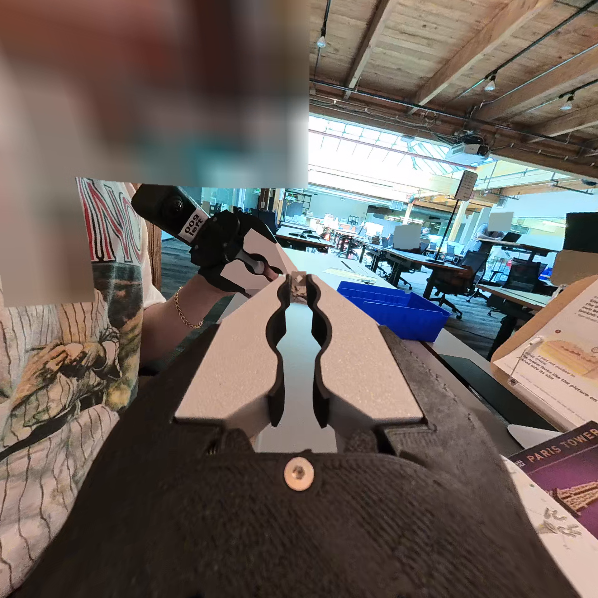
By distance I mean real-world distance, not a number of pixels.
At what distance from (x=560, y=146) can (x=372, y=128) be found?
12.271ft

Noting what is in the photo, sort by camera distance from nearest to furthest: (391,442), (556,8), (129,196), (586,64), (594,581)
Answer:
(391,442) → (594,581) → (129,196) → (556,8) → (586,64)

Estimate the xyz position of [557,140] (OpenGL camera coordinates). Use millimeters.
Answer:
(4635, 2845, -4506)

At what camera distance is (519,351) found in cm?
42.1

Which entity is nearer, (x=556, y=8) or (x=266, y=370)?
(x=266, y=370)

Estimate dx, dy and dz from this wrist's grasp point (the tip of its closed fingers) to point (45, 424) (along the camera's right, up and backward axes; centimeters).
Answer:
(-22.7, -12.7, -7.2)

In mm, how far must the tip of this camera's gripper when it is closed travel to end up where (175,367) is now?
92

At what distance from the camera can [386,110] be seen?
15.476 ft

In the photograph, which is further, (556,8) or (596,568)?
(556,8)

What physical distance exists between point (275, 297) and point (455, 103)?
20.800 feet

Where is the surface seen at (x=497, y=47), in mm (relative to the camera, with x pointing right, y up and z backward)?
(2501, 3163, -3155)

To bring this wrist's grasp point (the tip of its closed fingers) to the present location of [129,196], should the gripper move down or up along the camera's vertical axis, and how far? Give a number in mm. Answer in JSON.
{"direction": "up", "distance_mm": 130}

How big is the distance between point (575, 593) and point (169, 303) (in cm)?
45.1

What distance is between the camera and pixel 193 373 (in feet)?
0.246

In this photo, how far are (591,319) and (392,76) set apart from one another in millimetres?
5390

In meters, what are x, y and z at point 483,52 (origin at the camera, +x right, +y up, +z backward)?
(2.136, 2.853, -2.904)

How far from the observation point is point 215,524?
0.141ft

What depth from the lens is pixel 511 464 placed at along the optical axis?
292 millimetres

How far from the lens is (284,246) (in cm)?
347.1

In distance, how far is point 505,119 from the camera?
464.0 cm

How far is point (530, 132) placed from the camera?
442.7cm

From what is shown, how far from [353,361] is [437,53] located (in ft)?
16.903

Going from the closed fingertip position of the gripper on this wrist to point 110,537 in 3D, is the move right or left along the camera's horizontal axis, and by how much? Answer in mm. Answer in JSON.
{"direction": "left", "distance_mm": 31}

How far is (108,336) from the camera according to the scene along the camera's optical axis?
290 mm

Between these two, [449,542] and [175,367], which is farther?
[175,367]

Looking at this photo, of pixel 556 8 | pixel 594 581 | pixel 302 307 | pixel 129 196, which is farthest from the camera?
pixel 556 8

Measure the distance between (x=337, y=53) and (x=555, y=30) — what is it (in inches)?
102.60
